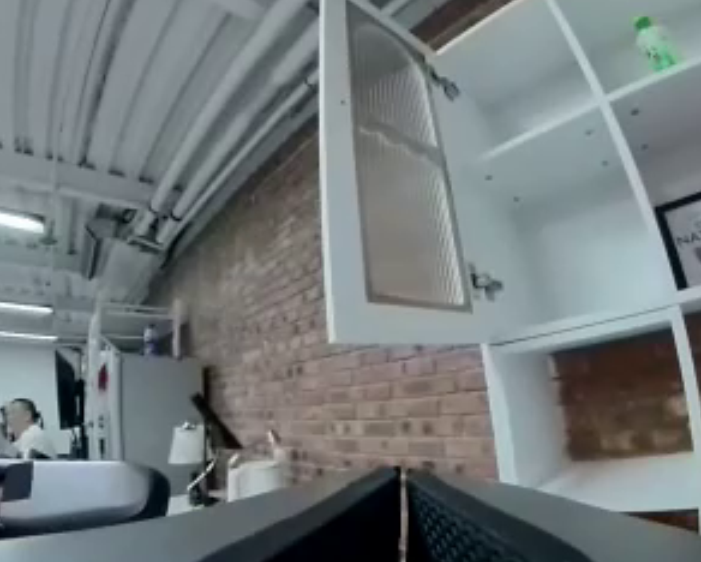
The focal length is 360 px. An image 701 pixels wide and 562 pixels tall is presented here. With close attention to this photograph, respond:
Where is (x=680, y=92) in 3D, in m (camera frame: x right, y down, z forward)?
(0.496, -0.302, 0.383)

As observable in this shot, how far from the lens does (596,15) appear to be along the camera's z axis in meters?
0.556

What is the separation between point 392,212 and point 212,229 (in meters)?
2.378

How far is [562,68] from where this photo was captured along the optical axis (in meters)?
0.704

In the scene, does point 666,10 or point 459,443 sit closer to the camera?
point 666,10

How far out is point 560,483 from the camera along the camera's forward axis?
49.3 centimetres

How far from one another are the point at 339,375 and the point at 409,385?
33.1cm

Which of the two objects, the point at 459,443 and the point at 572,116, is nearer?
the point at 572,116

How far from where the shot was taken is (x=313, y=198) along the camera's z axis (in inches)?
62.70

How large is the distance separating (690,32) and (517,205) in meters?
0.566

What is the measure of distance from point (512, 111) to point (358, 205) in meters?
0.630

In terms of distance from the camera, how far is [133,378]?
1.942 metres

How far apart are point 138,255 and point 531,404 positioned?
3576mm

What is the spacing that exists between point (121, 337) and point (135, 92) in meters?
1.778

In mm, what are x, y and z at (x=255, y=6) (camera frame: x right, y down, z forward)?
(-423, -1119, 1295)

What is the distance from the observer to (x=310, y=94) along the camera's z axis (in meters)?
1.678

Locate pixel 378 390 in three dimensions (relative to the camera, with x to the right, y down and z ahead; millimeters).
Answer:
(83, 351, 1131)

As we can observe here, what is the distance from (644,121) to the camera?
457 mm

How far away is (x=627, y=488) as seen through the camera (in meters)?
0.387

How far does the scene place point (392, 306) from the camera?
0.423 metres

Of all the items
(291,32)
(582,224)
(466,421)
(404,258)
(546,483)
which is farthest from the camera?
(291,32)

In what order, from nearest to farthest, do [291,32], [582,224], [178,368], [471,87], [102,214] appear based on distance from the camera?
[582,224]
[471,87]
[291,32]
[178,368]
[102,214]
